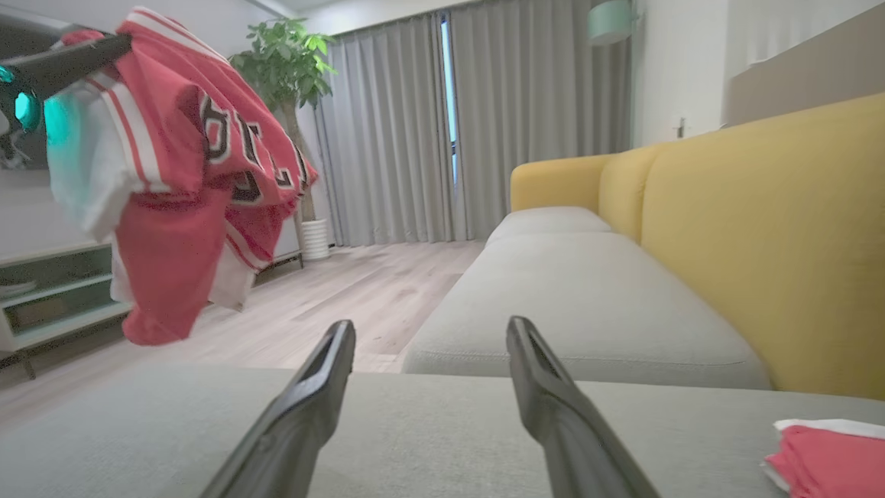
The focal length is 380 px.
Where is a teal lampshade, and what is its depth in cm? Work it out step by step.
Pixel: (611, 18)
Edges: (588, 25), (633, 19)
Span in pixels = sqrt((633 - 588)^2 + (25 - 19)^2) = 45 px
True span ≈ 30.2 cm
Distance = focal length * true span / span in pixels = 380 * 30.2 / 45 = 255.0 cm
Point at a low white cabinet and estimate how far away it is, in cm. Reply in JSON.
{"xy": [22, 294], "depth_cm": 159.2}
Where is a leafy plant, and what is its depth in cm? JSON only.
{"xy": [286, 59], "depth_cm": 293.5}
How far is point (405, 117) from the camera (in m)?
3.724
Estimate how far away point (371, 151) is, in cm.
393.5
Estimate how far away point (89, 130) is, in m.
0.240
